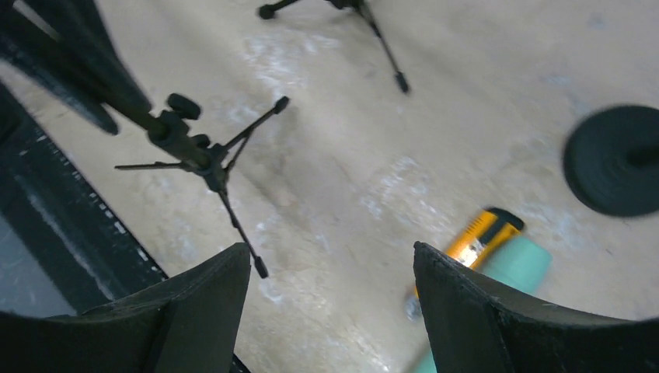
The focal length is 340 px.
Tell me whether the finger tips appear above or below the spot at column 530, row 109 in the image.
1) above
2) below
2) below
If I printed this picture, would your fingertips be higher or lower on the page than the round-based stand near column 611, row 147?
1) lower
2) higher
1) lower
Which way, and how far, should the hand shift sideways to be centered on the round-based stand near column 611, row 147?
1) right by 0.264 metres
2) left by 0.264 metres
1) right by 0.264 metres
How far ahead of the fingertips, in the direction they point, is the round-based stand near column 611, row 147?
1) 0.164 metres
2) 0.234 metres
1) 0.164 metres
